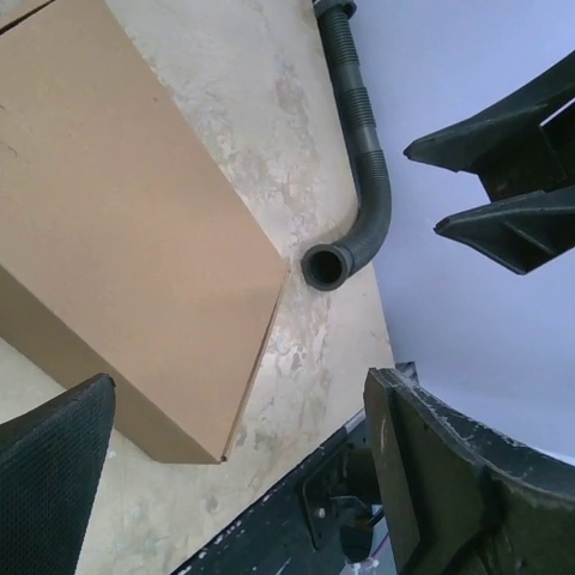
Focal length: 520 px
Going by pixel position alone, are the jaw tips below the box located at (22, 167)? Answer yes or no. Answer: yes
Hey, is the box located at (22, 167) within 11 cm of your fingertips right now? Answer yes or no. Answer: no
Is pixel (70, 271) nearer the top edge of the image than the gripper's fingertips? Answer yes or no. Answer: yes
